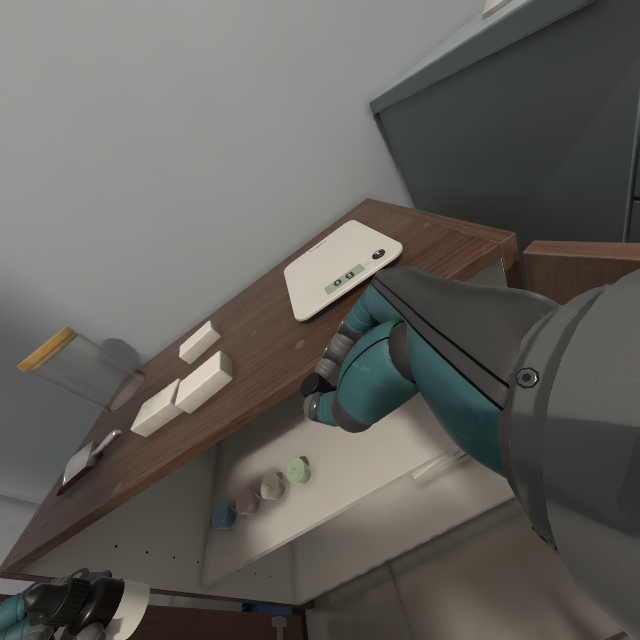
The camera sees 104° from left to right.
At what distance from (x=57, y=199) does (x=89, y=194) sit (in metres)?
0.057

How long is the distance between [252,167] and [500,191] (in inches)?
17.46

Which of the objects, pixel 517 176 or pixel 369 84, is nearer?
pixel 517 176

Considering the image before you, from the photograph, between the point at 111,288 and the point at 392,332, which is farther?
the point at 111,288

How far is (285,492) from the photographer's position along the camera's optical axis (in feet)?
1.907

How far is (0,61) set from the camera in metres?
0.379

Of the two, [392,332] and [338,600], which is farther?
[338,600]

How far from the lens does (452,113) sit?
0.346 metres

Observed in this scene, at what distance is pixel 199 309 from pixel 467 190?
625mm

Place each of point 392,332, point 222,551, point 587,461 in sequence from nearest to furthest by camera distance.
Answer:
point 587,461 → point 392,332 → point 222,551

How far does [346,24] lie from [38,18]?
47.0 cm

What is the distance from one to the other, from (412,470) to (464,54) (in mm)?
609

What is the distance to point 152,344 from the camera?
65.9cm

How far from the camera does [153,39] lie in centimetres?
39.9

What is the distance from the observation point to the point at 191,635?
48.1cm

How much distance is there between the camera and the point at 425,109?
0.386 m

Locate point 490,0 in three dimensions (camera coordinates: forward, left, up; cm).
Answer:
(29.1, -19.9, 37.3)

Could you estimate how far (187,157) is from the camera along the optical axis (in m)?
0.481

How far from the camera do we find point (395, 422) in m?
0.550

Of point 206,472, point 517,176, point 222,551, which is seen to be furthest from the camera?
point 206,472

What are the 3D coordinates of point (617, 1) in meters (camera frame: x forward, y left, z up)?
(0.170, -0.203, 0.217)

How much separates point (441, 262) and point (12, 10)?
2.283ft

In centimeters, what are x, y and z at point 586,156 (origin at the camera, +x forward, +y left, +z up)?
(23.9, -25.5, 15.7)
